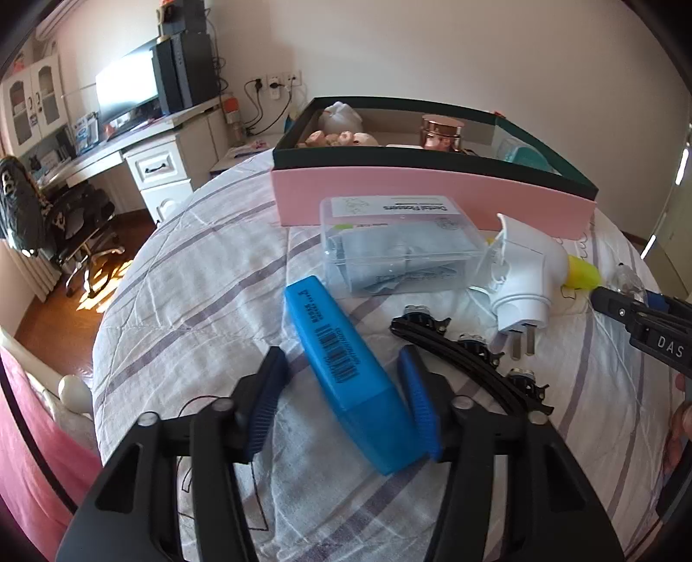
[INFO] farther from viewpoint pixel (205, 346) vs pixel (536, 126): pixel (536, 126)
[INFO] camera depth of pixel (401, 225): 13.2 centimeters
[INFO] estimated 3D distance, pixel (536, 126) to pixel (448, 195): 155.5 centimeters
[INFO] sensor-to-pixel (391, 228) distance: 13.0 centimeters
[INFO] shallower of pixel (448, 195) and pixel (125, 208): pixel (448, 195)
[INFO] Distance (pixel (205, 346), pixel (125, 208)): 219.5 centimeters
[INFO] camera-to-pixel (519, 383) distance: 9.2 centimeters
